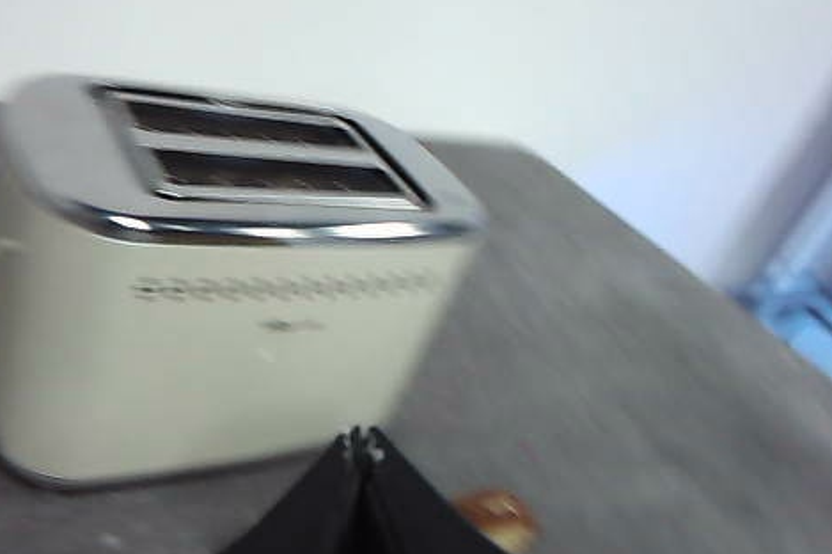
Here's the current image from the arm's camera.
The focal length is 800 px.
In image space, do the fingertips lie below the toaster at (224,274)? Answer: Yes
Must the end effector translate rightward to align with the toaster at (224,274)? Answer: No
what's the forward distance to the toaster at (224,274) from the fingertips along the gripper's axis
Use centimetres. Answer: 23.1 cm
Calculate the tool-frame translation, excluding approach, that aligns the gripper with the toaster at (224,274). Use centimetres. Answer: Left 6.2 cm; down 4.9 cm
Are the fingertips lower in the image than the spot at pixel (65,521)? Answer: No
